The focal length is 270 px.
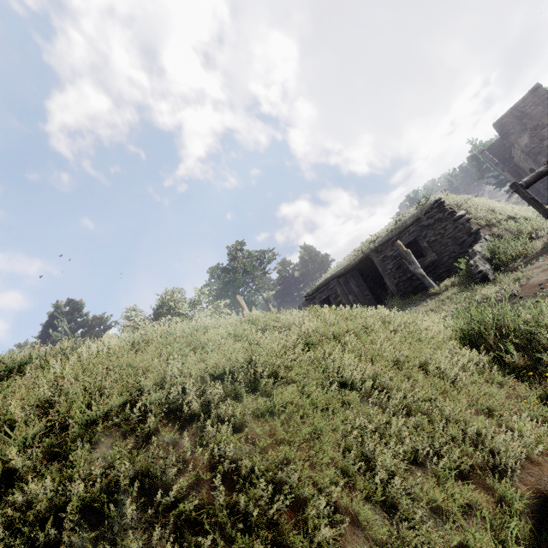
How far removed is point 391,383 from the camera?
278cm

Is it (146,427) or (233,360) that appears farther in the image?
(233,360)

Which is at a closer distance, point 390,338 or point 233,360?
point 233,360

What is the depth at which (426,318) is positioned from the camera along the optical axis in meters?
5.12

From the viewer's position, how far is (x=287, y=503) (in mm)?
1623

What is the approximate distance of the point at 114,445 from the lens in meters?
1.87

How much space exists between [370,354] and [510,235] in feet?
32.6

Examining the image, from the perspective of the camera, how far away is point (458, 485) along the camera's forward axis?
1.97m

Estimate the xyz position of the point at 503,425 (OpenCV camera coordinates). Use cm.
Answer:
(201, 133, 241)

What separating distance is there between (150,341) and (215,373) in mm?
1020

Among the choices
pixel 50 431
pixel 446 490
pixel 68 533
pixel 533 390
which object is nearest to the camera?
pixel 68 533

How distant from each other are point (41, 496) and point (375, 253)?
12.9m

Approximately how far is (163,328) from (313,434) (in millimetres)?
2263

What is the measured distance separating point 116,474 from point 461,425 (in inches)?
105

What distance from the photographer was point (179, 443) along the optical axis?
1.99 m

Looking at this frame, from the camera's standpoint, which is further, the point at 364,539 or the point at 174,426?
the point at 174,426

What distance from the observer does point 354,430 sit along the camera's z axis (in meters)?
2.28

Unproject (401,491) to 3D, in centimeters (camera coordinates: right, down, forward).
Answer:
(90, 154, 193)

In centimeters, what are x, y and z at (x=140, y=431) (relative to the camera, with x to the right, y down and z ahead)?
(-97, 115, 199)

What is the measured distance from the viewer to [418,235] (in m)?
11.1

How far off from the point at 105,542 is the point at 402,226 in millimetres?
12383

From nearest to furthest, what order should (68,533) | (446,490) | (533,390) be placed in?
(68,533) → (446,490) → (533,390)

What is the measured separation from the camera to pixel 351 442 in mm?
2189
